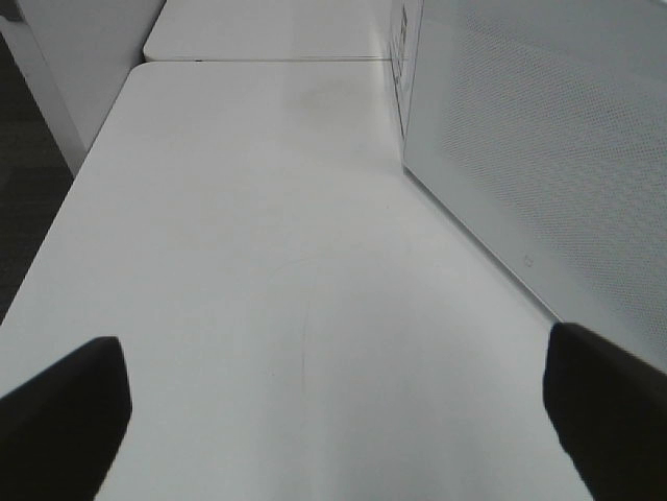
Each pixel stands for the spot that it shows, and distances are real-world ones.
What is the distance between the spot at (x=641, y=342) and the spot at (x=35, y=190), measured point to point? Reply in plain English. The 3D distance between the spot at (x=641, y=342) and the spot at (x=35, y=190) comes to 1.625m.
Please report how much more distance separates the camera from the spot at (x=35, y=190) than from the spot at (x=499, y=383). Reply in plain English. Relative to the spot at (x=499, y=383), the spot at (x=35, y=190) is further back by 1.159m.
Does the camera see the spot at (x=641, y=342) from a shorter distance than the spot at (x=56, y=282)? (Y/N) Y
